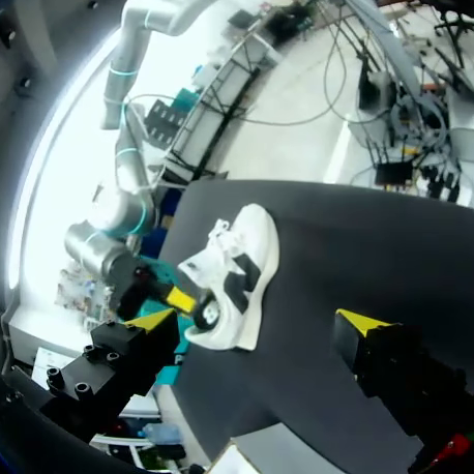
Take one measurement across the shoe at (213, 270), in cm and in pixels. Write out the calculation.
True size ≈ 15.0 cm
Edge pixels: (182, 262), (266, 286)
Size in the image = sqrt((266 - 182)^2 + (286 - 262)^2) = 87 px
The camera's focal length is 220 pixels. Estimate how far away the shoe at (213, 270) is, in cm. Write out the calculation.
Depth = focal length * true size / size in the image = 220 * 15.0 / 87 = 37.9 cm
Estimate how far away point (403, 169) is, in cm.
85.3
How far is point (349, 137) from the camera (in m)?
1.359
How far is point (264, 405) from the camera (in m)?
0.294
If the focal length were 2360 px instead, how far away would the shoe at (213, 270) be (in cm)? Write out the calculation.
Depth = focal length * true size / size in the image = 2360 * 15.0 / 87 = 406.9 cm
